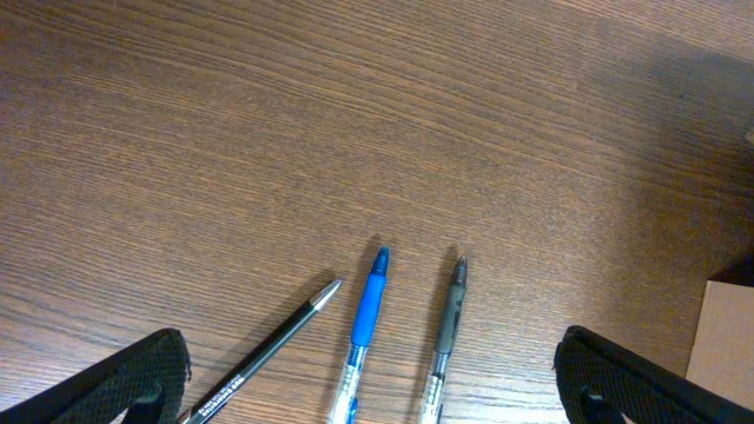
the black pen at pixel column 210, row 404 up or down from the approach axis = down
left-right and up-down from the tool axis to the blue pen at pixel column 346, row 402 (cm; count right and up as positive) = (-1.7, -12.0)
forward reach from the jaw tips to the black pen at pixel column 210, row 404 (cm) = 6.8
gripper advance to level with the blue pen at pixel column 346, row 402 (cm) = 7.7
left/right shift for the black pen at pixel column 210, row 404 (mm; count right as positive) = -90
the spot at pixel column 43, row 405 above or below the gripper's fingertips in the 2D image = below
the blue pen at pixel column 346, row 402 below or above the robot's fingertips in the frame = below
